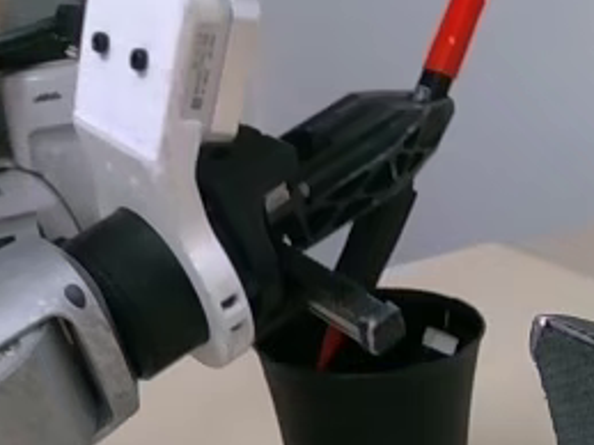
Is distance camera to point (407,143) smaller than 60 cm? (yes/no)
Answer: yes
how far away is point (244,191) from the camera in this shot
Report lengths in cm. Round it. Tell me briefly.
Answer: 26 cm or so.
Guess how far point (136,274) is from the lens. Report lengths in cm. Round it. Tell me briefly.
Answer: That's 25 cm.
the depth at point (86,246) (cm)? Round it. Tell me briefly.
Answer: The depth is 25 cm.
Camera distance of point (246,56) (cm)? Round it. Tell me briefly.
Answer: Point (246,56) sits about 24 cm away.
